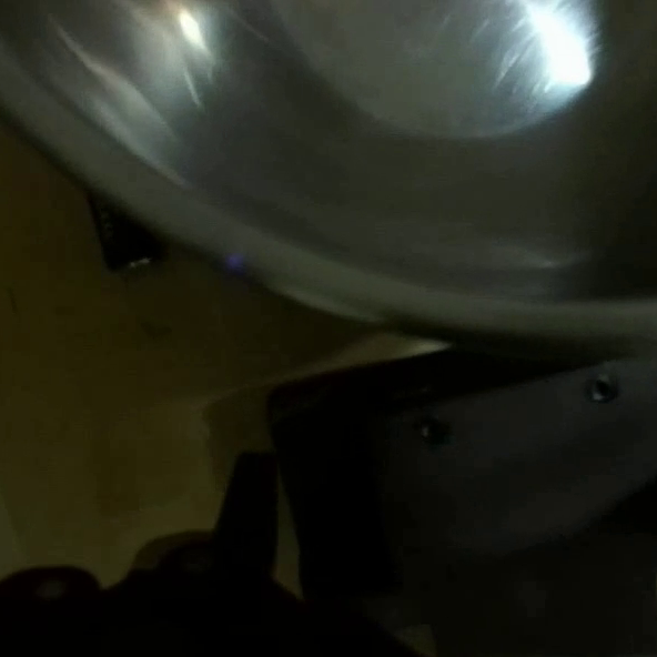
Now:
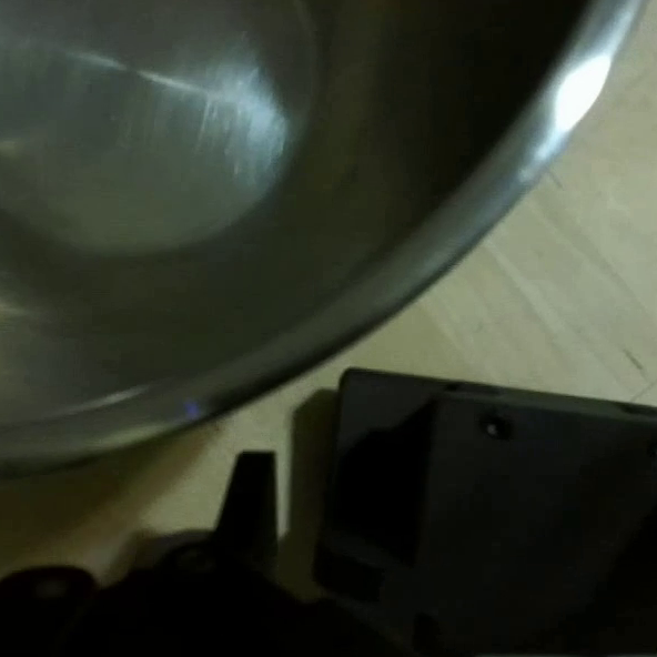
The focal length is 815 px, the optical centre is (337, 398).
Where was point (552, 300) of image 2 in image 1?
out of view
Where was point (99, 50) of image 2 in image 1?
out of view
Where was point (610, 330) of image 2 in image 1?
out of view
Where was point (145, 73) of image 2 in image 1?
out of view
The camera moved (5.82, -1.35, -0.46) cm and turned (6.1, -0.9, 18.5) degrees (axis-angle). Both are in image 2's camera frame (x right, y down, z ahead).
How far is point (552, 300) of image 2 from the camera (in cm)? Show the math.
Match in image 1: out of view, so can't triangulate
Depth ≈ 22.0 cm
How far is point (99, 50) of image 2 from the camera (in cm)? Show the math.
Match in image 1: out of view, so can't triangulate
Depth ≈ 22.3 cm
